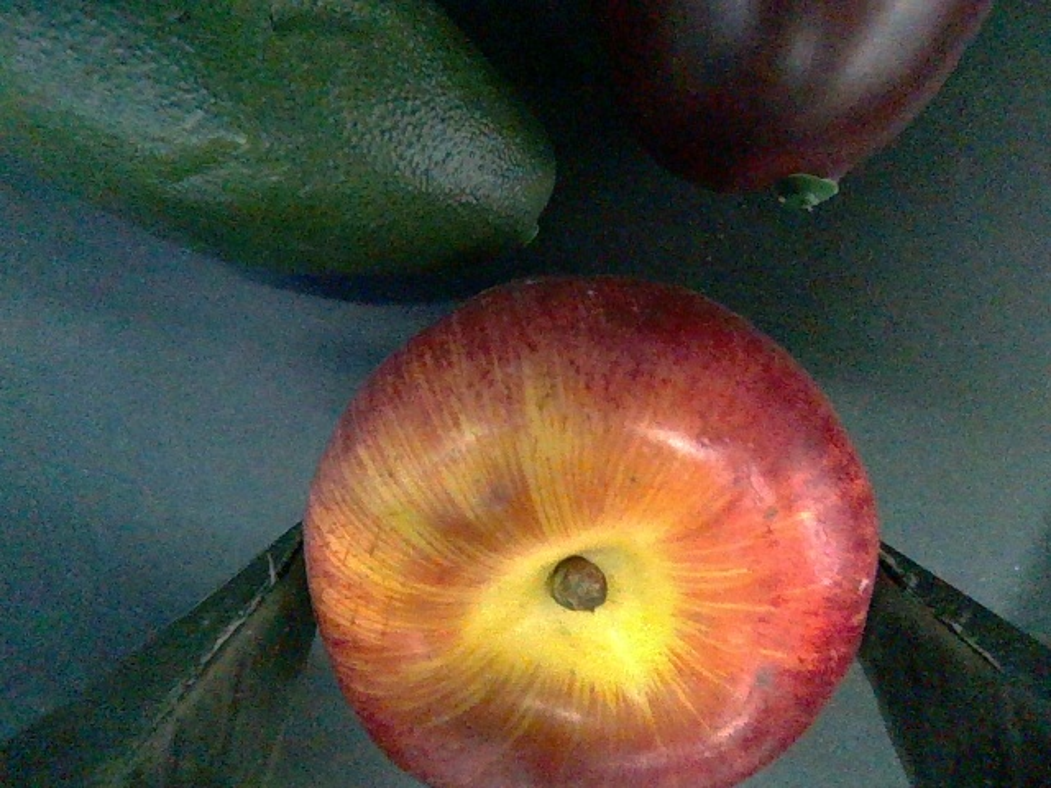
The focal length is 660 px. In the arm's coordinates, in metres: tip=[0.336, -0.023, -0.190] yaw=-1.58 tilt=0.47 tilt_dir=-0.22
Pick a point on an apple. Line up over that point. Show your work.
Apple: at (583, 544)
Spot straight below the gripper: (577, 548)
Error right in the image ~ -0.005 m
Error up in the image ~ 0.008 m
Image right, in the arm's axes = (cos(yaw), sin(yaw)) = (cos(-1.58), sin(-1.58)) = (-0.009, -1.000)
Image up, in the arm's axes = (-sin(yaw), cos(yaw)) = (1.000, -0.009)
Move = error right * image right + error up * image up = -0.005 * (-0.009, -1.000) + 0.008 * (1.000, -0.009) = (0.008, 0.005) m
Goal = tip + move = (0.336, -0.023) + (0.008, 0.005) = (0.344, -0.018) m
Length of the move = sqrt(0.008**2 + 0.005**2) = 0.009 m
Lined up to begin with (within 0.02 m)? 0.009 < 0.02, so yes
